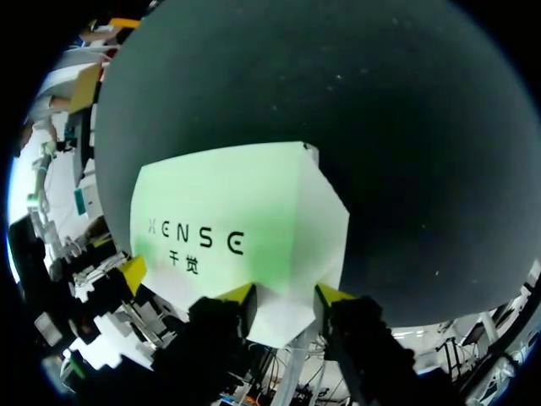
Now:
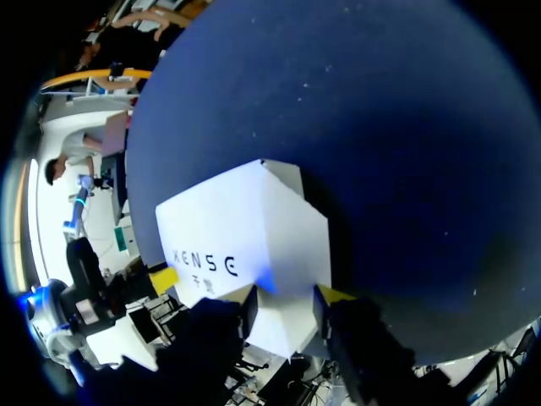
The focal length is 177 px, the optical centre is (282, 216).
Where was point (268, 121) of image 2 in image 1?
[292, 98]
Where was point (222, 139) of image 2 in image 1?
[232, 102]
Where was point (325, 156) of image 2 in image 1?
[345, 147]
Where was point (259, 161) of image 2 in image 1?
[300, 143]
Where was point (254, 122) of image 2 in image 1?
[276, 94]
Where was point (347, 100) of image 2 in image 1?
[375, 105]
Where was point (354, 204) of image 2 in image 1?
[361, 193]
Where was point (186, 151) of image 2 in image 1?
[180, 108]
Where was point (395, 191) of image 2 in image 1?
[394, 190]
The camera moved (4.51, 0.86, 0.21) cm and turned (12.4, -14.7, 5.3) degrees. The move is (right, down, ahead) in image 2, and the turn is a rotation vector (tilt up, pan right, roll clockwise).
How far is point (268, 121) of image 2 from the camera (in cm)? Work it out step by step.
In image 1: (292, 98)
Lens distortion: too large to triangulate
Depth ~ 13.2 cm
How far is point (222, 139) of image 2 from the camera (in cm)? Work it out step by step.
In image 1: (232, 102)
Lens distortion: too large to triangulate
Depth ~ 16.2 cm
